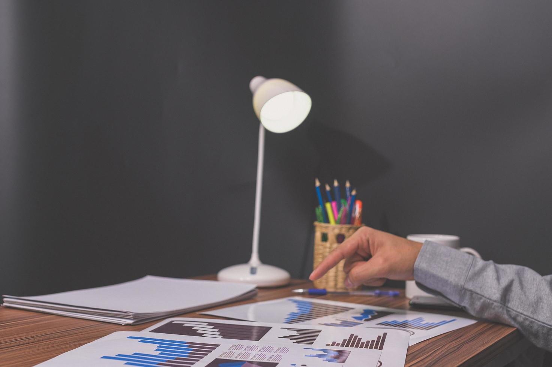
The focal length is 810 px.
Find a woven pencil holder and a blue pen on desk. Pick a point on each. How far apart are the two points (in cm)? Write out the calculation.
Woven pencil holder: at (328, 248), depth: about 119.0 cm
Blue pen on desk: at (346, 292), depth: about 113.9 cm
Difference across the image: about 6.3 cm
Depth difference = 119.0 - 113.9 = 5.1 cm
Total distance = sqrt(difference across the image^2 + depth difference^2) = sqrt(6.3^2 + 5.1^2) = 8.1 cm
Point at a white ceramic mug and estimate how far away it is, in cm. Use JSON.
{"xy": [440, 241], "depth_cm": 109.8}
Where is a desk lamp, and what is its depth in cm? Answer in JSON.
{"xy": [271, 117], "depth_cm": 122.6}
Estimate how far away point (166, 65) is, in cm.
144.2
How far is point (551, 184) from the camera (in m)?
1.129
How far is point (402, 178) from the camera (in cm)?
124.3
